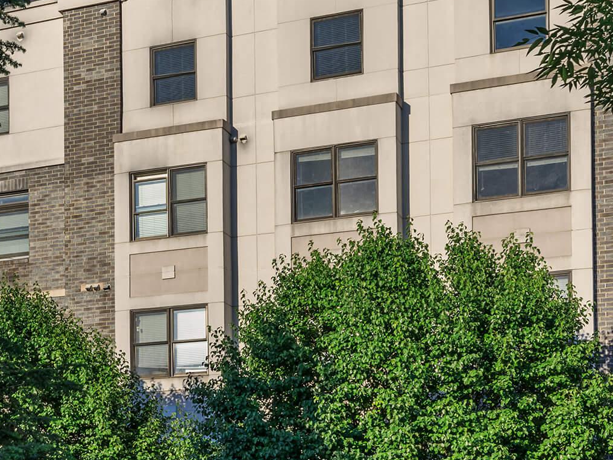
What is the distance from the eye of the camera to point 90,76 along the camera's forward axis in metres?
31.2

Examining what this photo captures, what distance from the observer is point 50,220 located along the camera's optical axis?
3145cm

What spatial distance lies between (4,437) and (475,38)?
17380mm

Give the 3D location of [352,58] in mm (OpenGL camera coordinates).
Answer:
(975, 3663, -28744)

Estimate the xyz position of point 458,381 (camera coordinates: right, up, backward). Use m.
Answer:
(2.49, -2.49, -22.69)

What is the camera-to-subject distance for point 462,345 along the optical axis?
891 inches

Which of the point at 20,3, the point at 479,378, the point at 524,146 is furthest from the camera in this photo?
the point at 524,146

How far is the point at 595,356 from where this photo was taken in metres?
24.1

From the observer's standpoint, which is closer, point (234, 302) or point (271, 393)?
point (271, 393)

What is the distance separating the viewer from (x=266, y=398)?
23.4 metres

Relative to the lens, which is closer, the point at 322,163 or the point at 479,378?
the point at 479,378

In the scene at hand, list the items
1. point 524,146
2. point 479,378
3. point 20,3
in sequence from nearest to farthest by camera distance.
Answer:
1. point 20,3
2. point 479,378
3. point 524,146

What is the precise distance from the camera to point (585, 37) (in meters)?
15.2

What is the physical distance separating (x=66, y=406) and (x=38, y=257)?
651 cm

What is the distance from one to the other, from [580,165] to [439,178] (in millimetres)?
2817

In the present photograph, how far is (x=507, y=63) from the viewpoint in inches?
1081

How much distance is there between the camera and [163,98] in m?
30.5

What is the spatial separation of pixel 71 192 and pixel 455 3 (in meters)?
9.94

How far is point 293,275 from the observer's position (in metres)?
24.3

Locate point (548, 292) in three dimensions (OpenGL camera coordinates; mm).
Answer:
(4111, -1048, -23639)

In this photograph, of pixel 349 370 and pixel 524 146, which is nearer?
pixel 349 370

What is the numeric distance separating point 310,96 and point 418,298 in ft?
23.4

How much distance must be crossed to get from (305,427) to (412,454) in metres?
2.01
